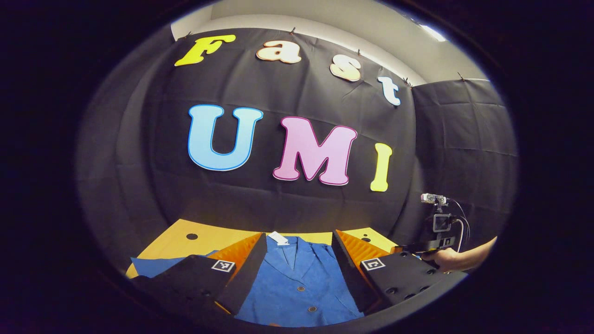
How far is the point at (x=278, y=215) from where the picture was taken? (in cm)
65.7 cm
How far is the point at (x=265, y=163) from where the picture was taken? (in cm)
59.2 cm
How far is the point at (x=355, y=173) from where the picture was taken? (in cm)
69.3 cm
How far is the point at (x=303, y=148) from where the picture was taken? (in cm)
61.0 cm
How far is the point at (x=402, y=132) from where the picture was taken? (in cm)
74.0 cm
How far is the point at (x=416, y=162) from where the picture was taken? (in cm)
80.1 cm
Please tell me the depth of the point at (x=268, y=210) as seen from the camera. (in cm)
64.1 cm
